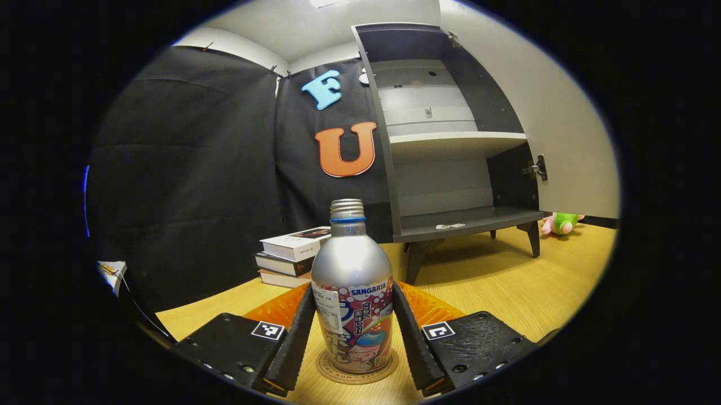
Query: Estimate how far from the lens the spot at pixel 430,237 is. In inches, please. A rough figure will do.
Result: 12 inches.
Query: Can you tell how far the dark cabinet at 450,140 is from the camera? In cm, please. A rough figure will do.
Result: 30 centimeters.
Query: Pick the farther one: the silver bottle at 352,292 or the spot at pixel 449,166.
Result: The spot at pixel 449,166.
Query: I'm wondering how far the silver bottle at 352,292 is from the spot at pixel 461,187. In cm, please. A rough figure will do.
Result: 55 centimeters.
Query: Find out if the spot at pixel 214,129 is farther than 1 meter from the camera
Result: No.
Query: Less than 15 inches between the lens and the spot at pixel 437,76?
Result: No.
